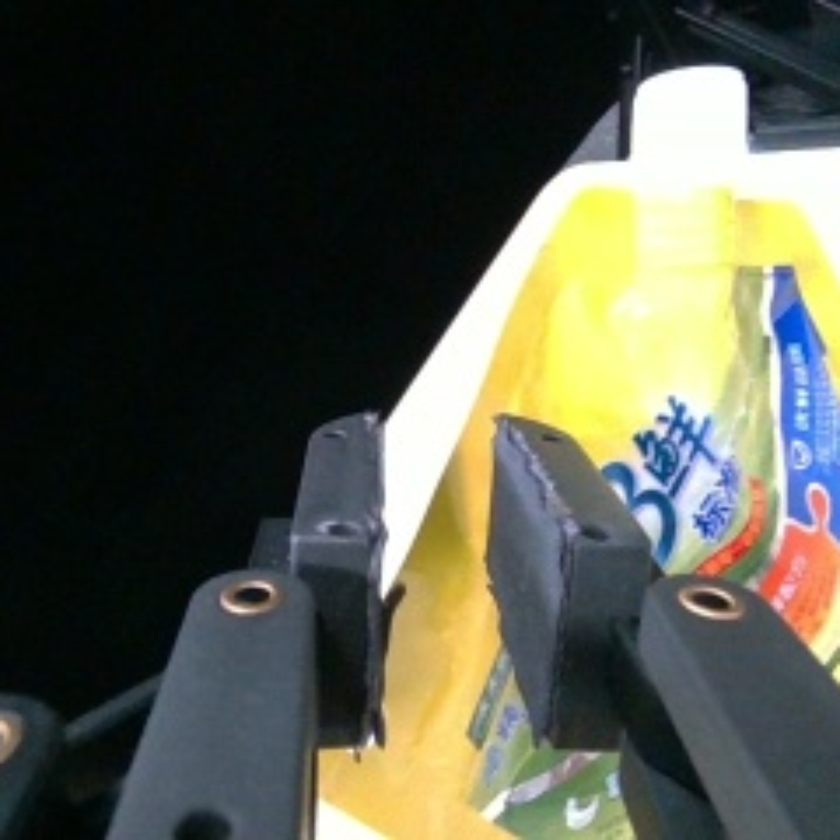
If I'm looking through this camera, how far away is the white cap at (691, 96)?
14.3 centimetres
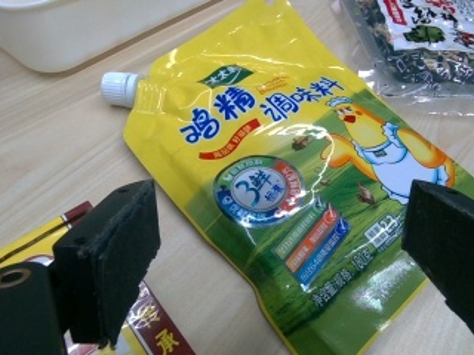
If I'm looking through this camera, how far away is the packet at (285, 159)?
16.3 centimetres
